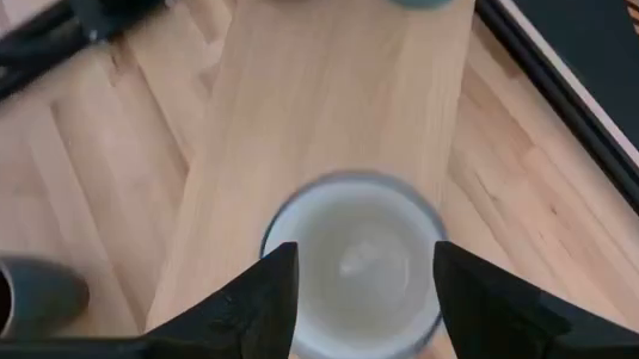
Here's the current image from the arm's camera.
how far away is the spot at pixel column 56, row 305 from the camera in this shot About 40.7 centimeters.
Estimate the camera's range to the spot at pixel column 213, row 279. About 28.9 centimeters.
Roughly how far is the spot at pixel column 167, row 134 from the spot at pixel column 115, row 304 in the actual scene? About 21.4 centimeters.
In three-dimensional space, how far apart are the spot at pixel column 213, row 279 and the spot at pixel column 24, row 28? About 47.9 centimeters.
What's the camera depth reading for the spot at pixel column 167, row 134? About 49.5 centimeters.
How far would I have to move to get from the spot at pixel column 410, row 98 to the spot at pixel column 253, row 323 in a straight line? About 26.4 centimeters.
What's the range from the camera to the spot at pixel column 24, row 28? About 52.8 centimeters.
